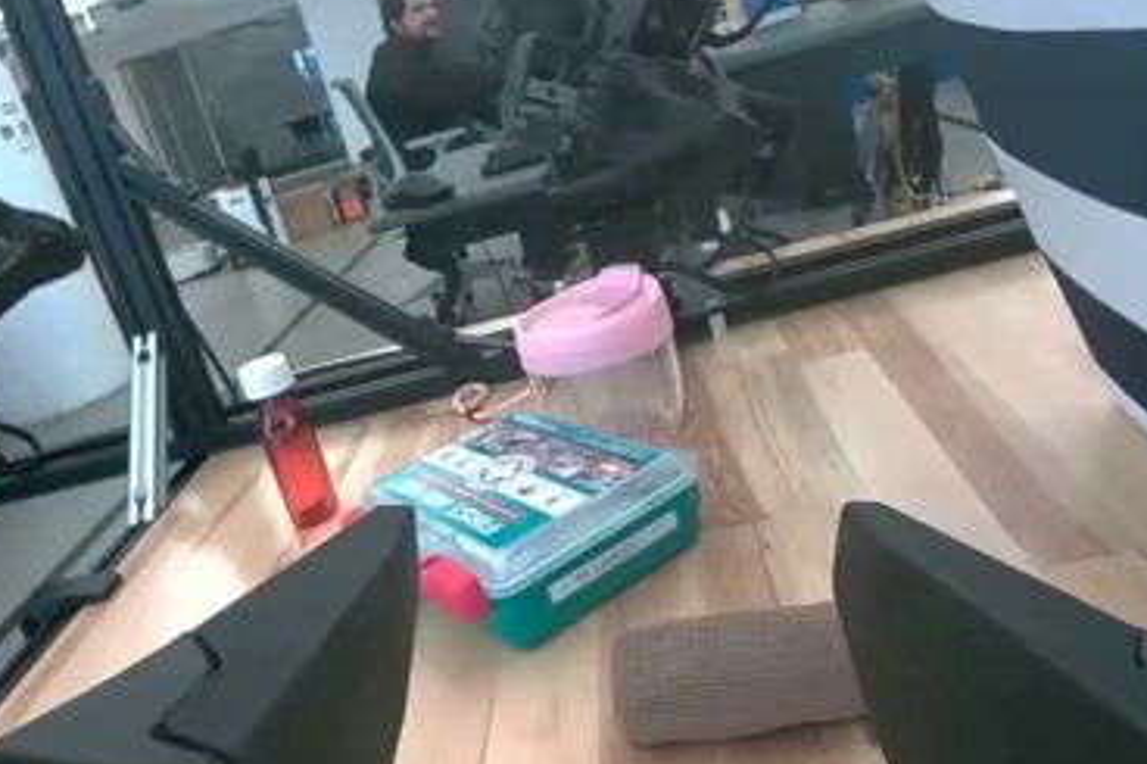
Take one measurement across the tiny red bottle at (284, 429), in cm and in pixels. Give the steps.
Actual size ≈ 10.8 cm
Edge pixels: (259, 360), (319, 521)
Apparent size = √((319 − 259)² + (521 − 360)²) = 172 px
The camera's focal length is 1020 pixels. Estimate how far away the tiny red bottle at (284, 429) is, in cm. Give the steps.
Depth = focal length × actual size ÷ apparent size = 1020 × 10.8 ÷ 172 = 64.0 cm
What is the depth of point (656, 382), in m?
0.58
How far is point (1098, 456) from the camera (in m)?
0.46
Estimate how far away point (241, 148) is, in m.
4.54
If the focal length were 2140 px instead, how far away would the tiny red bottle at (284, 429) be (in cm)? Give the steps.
Depth = focal length × actual size ÷ apparent size = 2140 × 10.8 ÷ 172 = 134.4 cm
